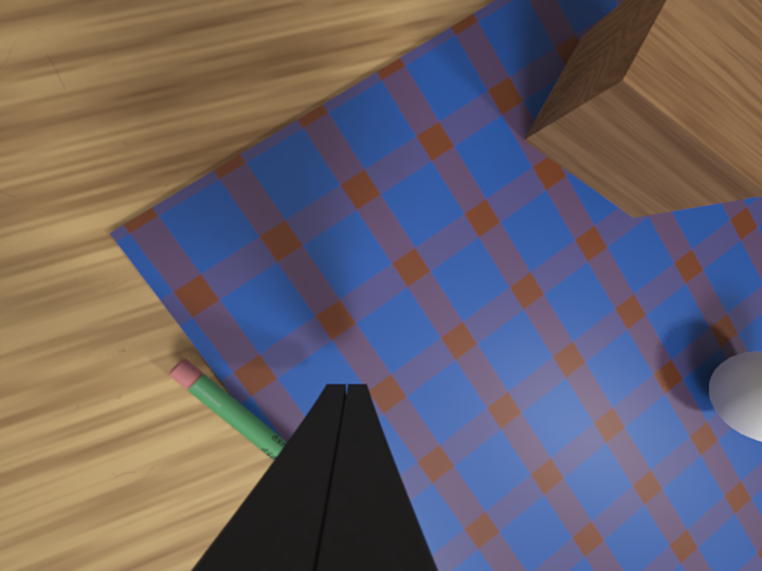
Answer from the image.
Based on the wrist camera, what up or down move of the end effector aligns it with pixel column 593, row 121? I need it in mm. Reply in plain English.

95 millimeters up in the tool frame.

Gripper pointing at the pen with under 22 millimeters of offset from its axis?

No

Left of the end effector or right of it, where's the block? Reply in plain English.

The block? right.

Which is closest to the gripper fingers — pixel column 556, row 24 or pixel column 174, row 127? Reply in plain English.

The answer is pixel column 174, row 127.

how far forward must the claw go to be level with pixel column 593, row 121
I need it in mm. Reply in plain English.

Around 21 millimeters to go.

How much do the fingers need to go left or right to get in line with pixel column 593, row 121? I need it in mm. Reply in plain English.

Close to 89 millimeters right.

